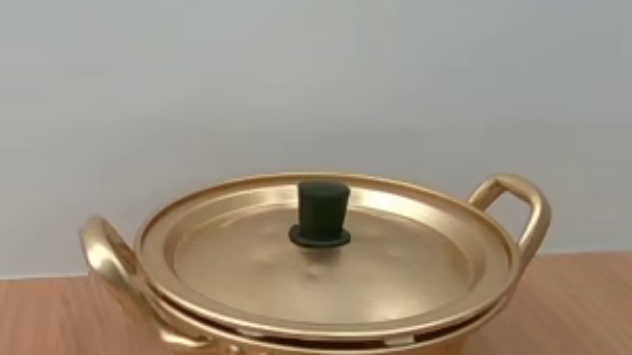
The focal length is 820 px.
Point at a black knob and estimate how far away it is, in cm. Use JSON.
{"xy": [324, 198], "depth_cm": 35.3}
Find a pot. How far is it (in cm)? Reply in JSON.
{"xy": [316, 301], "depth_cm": 32.6}
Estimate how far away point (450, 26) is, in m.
0.45
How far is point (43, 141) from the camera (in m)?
0.47
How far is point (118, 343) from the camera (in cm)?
43.5
